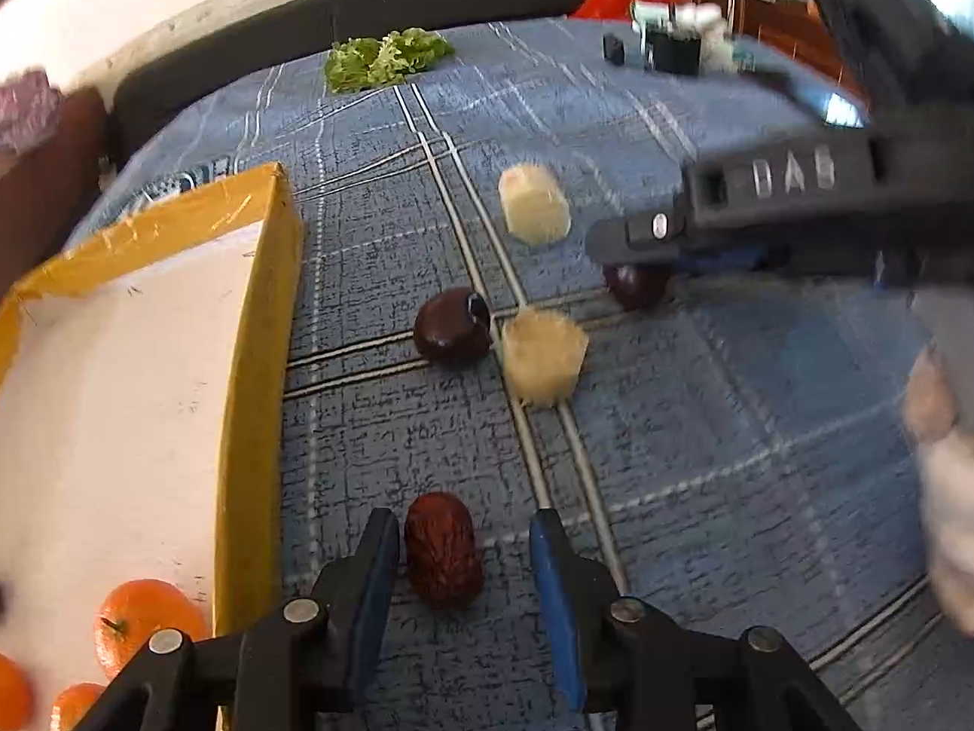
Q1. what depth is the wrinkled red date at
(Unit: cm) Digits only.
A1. 11.2

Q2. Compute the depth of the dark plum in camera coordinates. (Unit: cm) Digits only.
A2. 15.6

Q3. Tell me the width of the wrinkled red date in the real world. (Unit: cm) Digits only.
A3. 2.0

